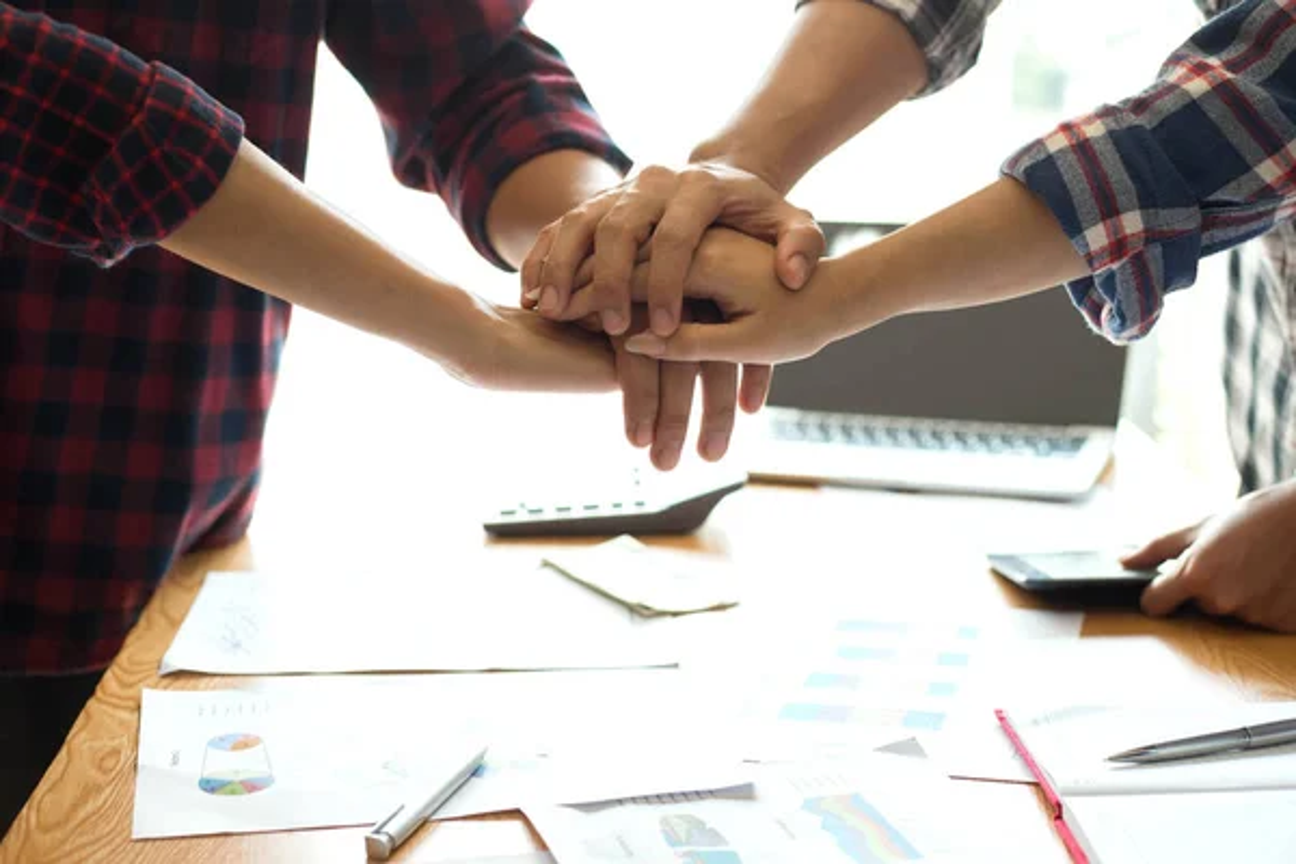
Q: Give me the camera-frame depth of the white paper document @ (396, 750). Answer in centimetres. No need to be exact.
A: 106 centimetres
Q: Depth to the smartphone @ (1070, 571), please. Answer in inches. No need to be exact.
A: 50 inches
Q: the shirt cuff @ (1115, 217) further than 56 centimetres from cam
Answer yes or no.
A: yes
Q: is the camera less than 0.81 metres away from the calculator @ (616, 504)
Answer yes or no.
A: no
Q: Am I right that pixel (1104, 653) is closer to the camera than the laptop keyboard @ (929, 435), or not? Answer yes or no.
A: yes
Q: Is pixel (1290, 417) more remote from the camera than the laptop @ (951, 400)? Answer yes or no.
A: no
